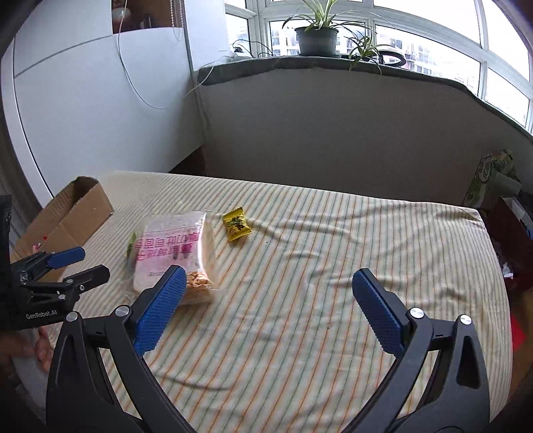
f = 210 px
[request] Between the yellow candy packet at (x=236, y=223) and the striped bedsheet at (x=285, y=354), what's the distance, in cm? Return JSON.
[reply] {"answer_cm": 15.4}
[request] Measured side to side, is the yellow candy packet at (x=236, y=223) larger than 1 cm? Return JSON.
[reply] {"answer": true}
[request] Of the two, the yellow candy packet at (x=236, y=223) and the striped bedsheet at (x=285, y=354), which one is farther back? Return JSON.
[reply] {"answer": "yellow candy packet"}
